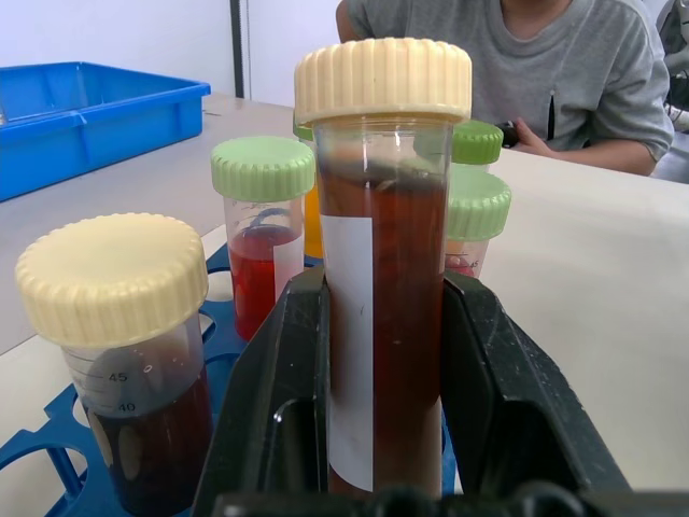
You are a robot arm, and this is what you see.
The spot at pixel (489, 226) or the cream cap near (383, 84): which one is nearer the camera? The cream cap near (383, 84) is nearer the lens.
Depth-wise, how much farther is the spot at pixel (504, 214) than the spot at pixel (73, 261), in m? Close to 0.046 meters.
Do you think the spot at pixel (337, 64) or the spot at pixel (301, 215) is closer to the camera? It's the spot at pixel (337, 64).
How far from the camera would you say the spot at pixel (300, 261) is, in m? I'd estimate 0.158 meters.
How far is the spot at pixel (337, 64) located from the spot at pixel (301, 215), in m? Looks like 0.085 meters.
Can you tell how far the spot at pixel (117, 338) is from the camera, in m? It's roughly 0.078 meters from the lens.
